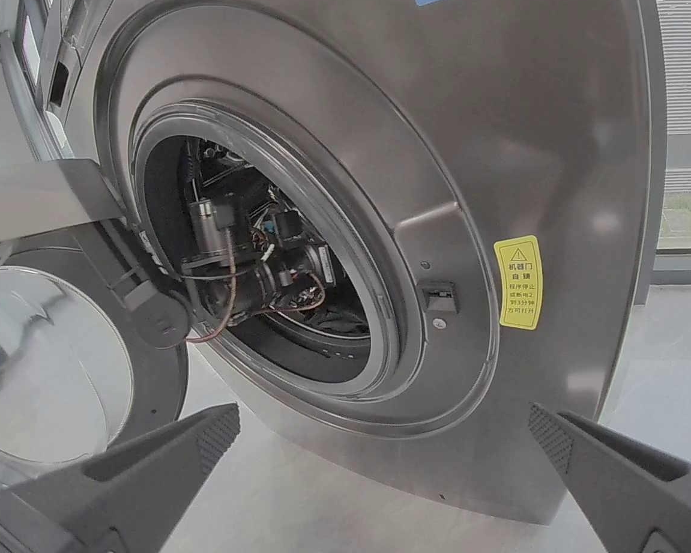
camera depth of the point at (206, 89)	165 mm
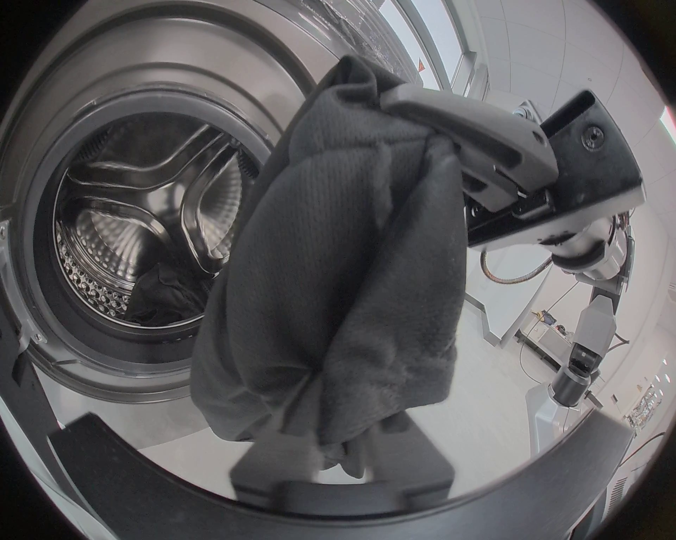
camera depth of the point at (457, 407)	623 mm
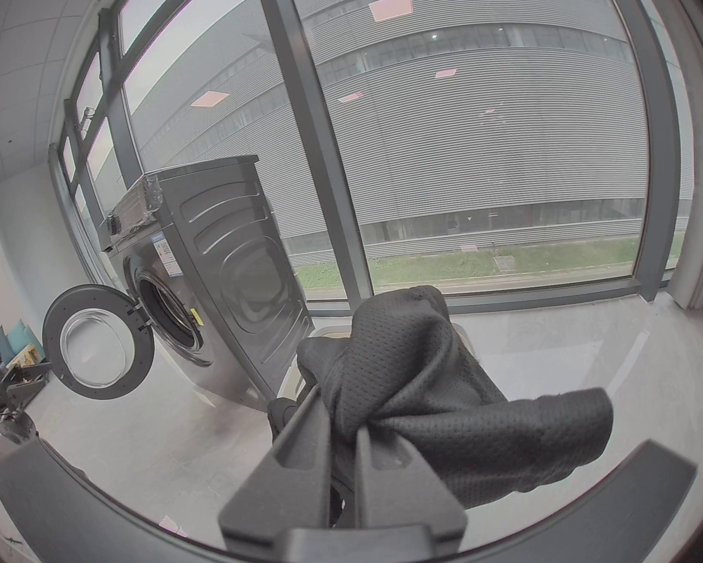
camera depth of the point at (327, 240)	1025 mm
